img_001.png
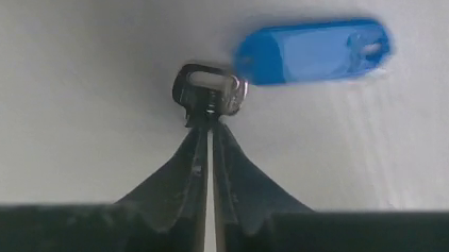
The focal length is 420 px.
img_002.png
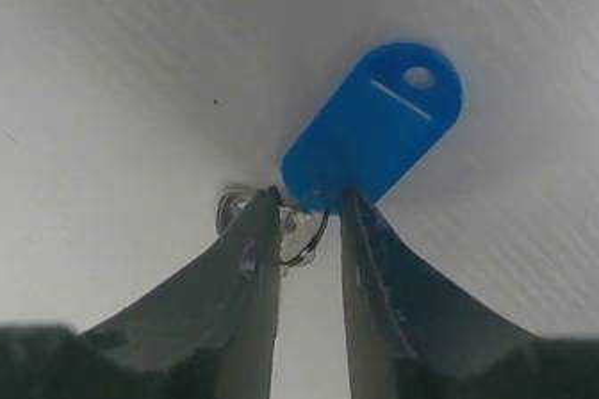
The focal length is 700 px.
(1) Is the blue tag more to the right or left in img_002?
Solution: Right.
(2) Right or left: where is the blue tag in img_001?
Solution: Right.
